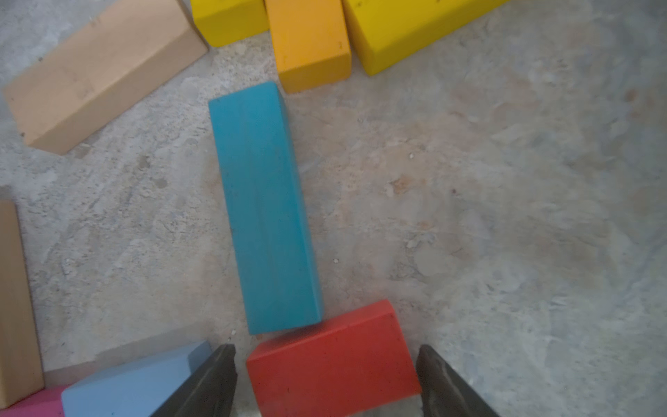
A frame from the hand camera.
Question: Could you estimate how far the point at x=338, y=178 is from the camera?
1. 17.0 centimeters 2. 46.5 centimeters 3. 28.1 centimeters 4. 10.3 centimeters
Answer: 4.

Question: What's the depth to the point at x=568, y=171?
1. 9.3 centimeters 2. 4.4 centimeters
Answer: 1.

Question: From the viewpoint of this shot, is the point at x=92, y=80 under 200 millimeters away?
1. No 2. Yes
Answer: 2.

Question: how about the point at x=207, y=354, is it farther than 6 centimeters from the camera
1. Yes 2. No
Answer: 1.

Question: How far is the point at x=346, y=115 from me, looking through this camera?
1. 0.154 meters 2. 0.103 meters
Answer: 2.

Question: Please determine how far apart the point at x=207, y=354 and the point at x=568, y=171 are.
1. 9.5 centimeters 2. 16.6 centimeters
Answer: 2.

